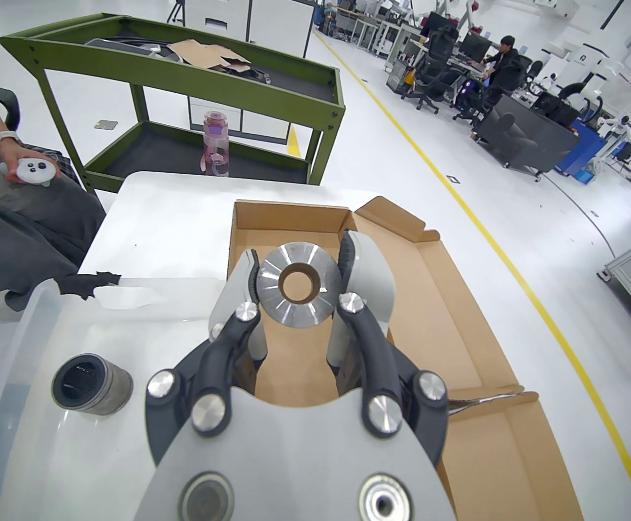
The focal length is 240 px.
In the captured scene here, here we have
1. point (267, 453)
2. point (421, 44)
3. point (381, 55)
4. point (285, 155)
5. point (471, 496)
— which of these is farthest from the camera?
point (381, 55)

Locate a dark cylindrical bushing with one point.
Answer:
(91, 385)

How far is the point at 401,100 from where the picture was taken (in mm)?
3485

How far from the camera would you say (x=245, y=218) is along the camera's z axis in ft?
1.426

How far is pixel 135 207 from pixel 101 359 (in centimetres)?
31.0

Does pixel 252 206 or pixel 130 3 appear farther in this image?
pixel 130 3

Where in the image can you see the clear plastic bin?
(29, 316)

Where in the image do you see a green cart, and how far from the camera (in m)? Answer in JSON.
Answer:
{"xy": [197, 84], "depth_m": 0.455}

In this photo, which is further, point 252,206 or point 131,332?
point 252,206

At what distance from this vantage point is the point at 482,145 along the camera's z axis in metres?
3.112

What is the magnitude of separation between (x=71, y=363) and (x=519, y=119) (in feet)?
13.049

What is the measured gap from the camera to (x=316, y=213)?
1.468ft

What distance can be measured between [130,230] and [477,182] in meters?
2.847

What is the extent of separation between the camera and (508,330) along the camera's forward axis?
1.185 m

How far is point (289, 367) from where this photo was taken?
0.323 metres

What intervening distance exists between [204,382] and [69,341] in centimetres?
36.4

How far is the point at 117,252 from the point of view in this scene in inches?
14.93

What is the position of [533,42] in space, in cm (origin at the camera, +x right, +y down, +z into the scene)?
(453.1, -416.0, 406.7)

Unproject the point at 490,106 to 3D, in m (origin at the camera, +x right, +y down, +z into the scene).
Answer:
(2.688, -2.119, 3.241)

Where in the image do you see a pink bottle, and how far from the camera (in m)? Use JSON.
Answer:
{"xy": [215, 143], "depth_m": 0.701}

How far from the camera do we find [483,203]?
203.0 centimetres
